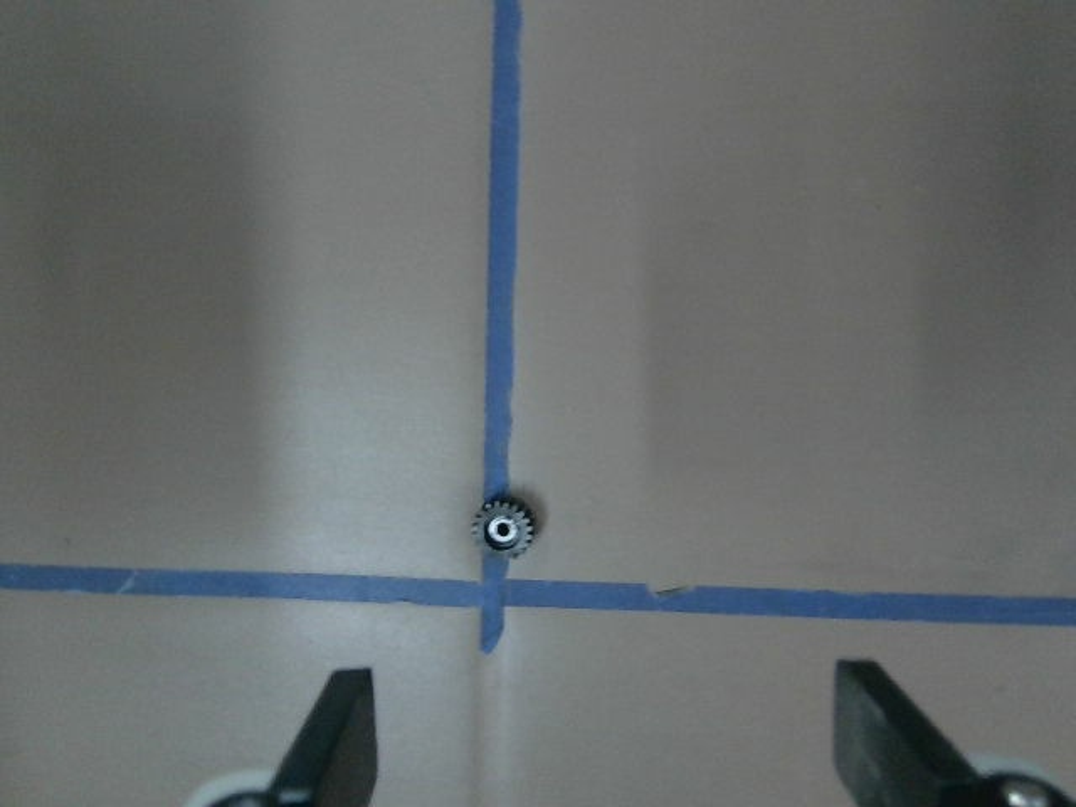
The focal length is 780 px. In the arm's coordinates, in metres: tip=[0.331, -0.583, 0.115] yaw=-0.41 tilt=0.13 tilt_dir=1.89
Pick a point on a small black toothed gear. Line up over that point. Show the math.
Small black toothed gear: at (501, 528)
Spot straight below the gripper: (605, 560)
Gap right in the picture: about -0.036 m
Gap up in the picture: about 0.013 m
Picture right, in the arm's axes = (cos(yaw), sin(yaw)) = (cos(-0.41), sin(-0.41)) = (0.917, -0.399)
Picture up, in the arm's axes = (-sin(yaw), cos(yaw)) = (0.399, 0.917)
Move = gap right * picture right + gap up * picture up = -0.036 * (0.917, -0.399) + 0.013 * (0.399, 0.917) = (-0.028, 0.026) m
Goal = tip + move = (0.331, -0.583) + (-0.028, 0.026) = (0.303, -0.557) m
Distance to move = sqrt((-0.028)^2 + 0.026^2) = 0.038 m
Lined up before moving (within 0.02 m)? 0.038 >= 0.02, so no
